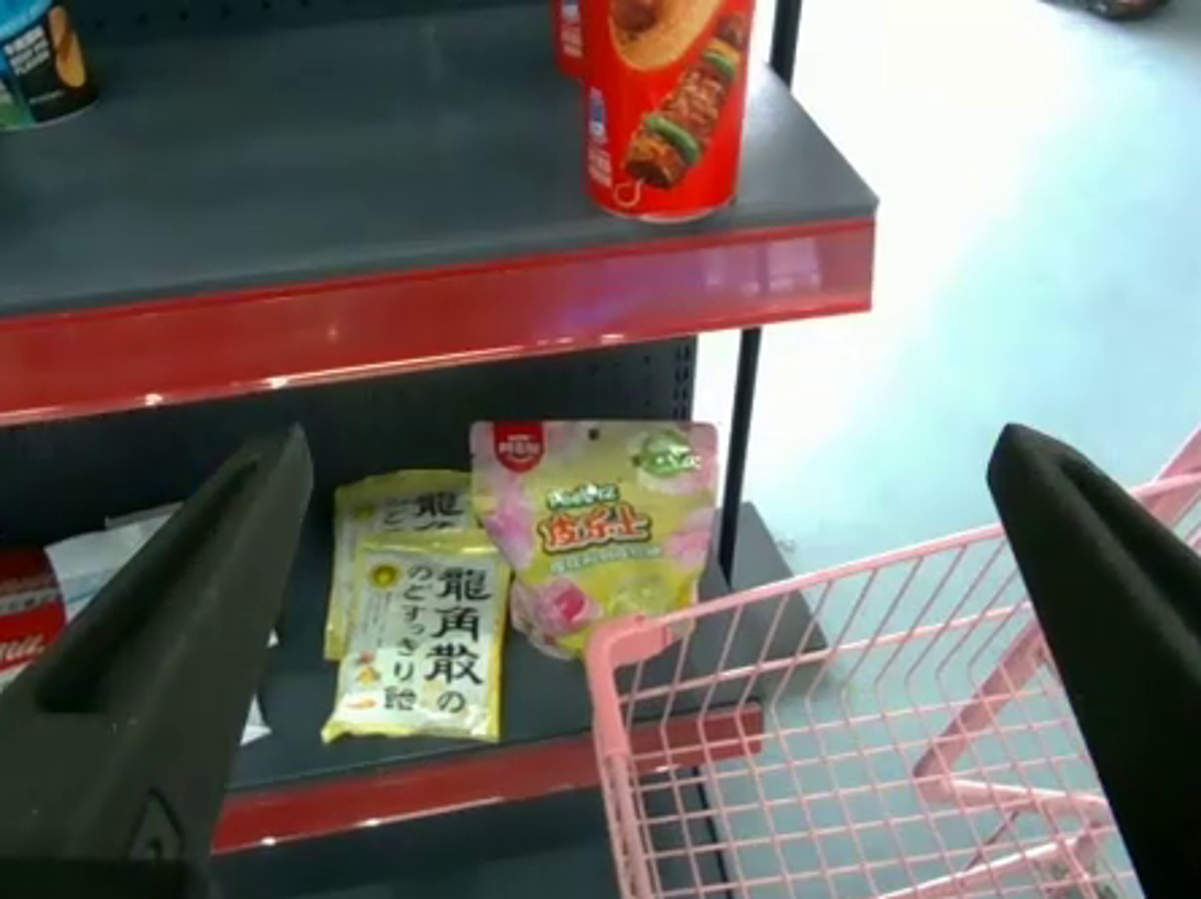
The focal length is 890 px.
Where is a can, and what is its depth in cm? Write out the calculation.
Location: (667, 44)
Endpoints: (587, 110), (743, 110)
Size in pixels = 743 - 587 = 156 px
Real size ≈ 6.0 cm
Depth = focal length · real size / size in pixels = 890 · 6.0 / 156 = 34.2 cm
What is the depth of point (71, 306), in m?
0.344
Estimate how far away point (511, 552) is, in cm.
65.0
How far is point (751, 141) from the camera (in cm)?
40.9
